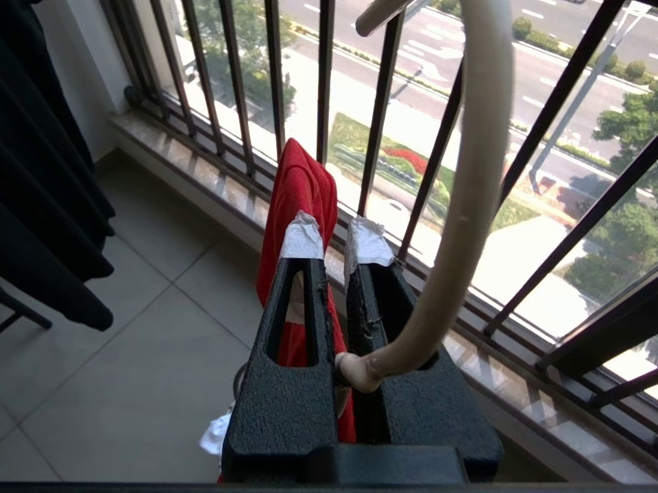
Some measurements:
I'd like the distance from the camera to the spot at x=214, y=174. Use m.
1.369
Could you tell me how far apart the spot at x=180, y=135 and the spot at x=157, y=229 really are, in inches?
14.1
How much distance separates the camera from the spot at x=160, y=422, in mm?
1268
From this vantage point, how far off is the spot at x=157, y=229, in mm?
1557
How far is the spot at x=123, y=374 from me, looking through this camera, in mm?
1330
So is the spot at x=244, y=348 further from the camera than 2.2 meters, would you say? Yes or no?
No
